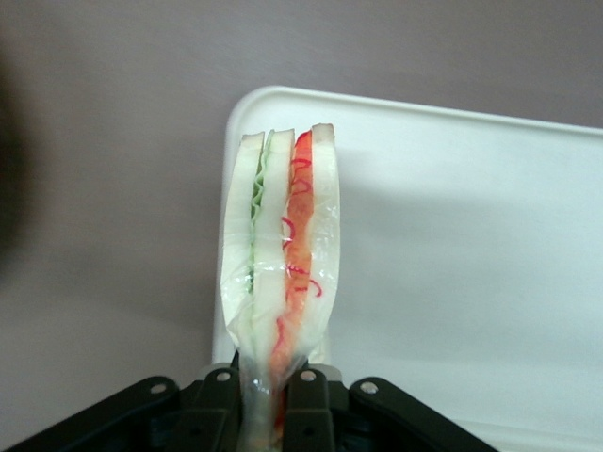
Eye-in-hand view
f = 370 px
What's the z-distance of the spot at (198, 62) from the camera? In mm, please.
246

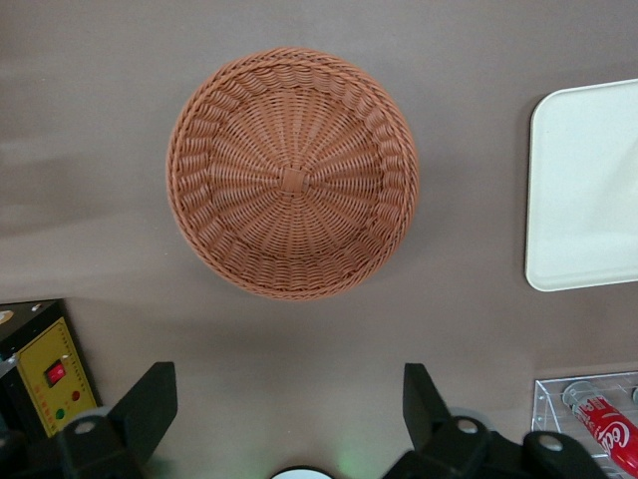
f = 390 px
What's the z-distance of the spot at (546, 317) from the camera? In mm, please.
563

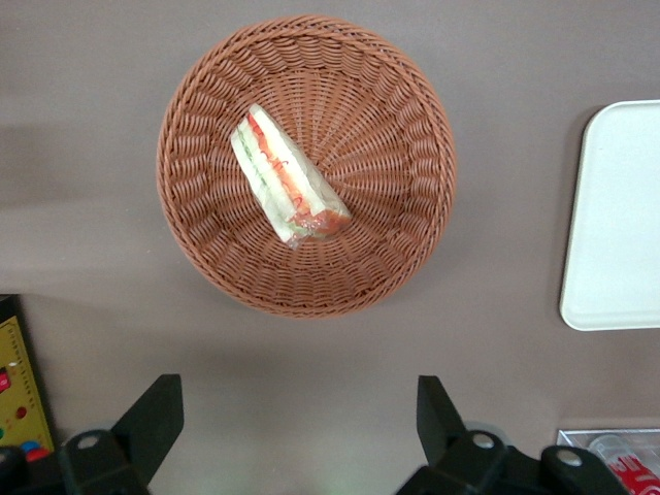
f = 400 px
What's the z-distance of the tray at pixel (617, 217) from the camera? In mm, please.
455

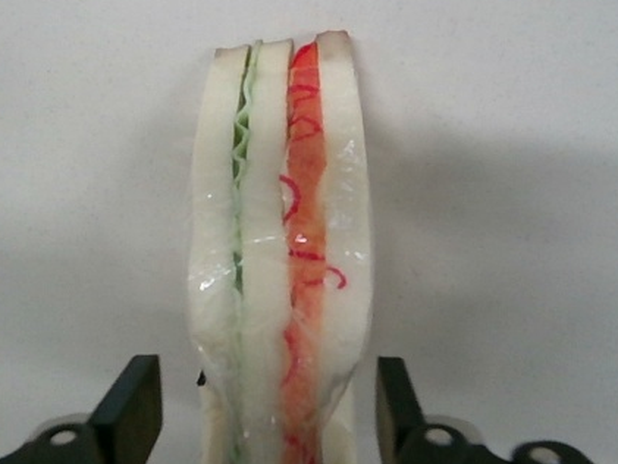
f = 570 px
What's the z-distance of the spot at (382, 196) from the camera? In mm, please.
207

